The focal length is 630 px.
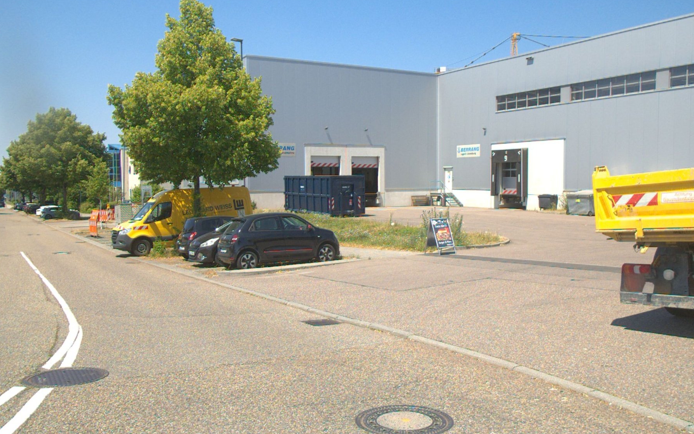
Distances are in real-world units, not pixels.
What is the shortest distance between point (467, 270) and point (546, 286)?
306 cm

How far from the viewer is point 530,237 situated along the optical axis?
24547mm

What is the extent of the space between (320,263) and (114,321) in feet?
27.3

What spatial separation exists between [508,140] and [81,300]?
4172 cm

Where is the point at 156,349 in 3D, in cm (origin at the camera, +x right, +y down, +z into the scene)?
(-227, 151, 750)

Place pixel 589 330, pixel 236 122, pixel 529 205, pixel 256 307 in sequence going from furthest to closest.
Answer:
pixel 529 205, pixel 236 122, pixel 256 307, pixel 589 330

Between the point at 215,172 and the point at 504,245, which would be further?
the point at 215,172

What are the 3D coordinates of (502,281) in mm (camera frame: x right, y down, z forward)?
(3146, 1245, 12670)

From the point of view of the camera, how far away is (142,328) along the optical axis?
9080 mm

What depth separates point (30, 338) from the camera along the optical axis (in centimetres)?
833

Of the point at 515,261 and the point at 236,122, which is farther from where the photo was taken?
the point at 236,122

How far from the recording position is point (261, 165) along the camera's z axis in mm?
25416

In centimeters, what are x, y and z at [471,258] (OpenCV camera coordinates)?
(335, 107, 1689)

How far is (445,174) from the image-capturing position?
56283 millimetres

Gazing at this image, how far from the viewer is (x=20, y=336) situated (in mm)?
8489

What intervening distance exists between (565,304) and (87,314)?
7763 mm

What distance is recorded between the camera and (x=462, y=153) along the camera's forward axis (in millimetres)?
54044

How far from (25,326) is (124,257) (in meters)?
16.8

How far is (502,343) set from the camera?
24.1 ft

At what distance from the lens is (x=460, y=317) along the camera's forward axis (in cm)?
910

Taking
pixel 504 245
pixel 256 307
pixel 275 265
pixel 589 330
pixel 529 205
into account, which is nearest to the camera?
pixel 589 330

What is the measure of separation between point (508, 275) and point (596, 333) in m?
5.93
